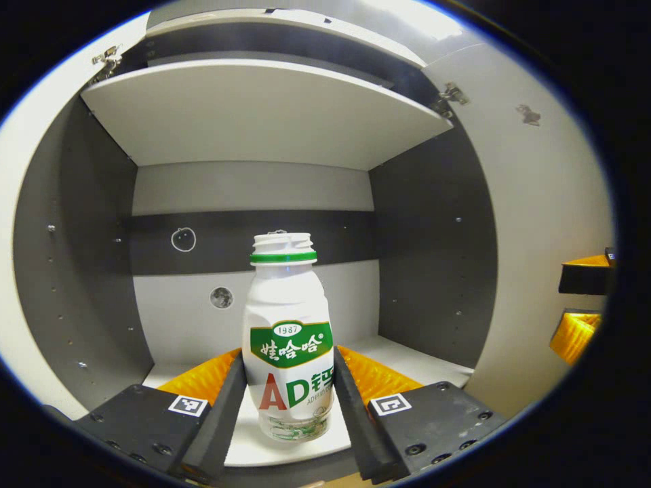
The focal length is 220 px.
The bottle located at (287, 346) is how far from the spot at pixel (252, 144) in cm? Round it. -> 34
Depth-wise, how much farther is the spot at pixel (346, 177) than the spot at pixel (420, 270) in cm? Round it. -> 8
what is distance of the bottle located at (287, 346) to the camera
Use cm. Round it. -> 9
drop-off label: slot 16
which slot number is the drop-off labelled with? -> The drop-off is labelled slot 16.
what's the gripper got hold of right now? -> a white plastic bottle
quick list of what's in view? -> white bottle, gripper fingers, open cabinet, shelf, cabinet doors, hinges
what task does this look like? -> putting a bottle in or taking it out of a cabinet
